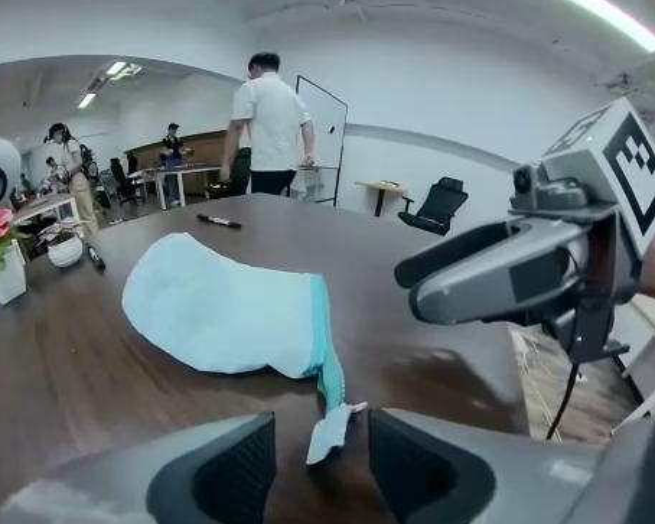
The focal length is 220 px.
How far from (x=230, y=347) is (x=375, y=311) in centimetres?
15.2

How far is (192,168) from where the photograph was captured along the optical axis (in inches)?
122.72

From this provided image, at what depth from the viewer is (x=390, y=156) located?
2656 mm

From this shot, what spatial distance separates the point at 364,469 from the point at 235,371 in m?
0.101

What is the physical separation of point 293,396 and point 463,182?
2.967 m

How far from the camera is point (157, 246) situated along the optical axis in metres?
0.154

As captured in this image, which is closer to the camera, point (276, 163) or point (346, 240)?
point (346, 240)

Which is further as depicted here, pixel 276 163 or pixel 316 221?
pixel 276 163

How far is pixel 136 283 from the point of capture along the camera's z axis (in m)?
0.130

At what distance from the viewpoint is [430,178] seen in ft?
8.298

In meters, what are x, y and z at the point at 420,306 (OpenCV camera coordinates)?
(0.051, 0.023, 0.112)

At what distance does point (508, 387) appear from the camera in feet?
0.474

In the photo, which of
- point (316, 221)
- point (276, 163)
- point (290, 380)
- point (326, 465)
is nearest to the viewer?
point (326, 465)

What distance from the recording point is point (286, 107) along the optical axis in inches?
56.55

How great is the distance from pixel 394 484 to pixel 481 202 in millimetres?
3013

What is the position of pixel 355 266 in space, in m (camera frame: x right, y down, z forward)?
(0.042, 0.006, 0.323)

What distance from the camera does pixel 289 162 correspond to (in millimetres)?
1620

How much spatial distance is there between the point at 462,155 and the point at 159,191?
469.7 centimetres

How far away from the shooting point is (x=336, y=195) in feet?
10.182

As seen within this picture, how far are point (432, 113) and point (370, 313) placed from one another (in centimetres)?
298.1

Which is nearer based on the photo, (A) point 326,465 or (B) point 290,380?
(A) point 326,465

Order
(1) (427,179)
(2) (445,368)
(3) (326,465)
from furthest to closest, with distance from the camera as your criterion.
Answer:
(1) (427,179) → (2) (445,368) → (3) (326,465)

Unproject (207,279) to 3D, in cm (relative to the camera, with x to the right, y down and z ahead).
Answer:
(-10.6, 1.3, 17.6)
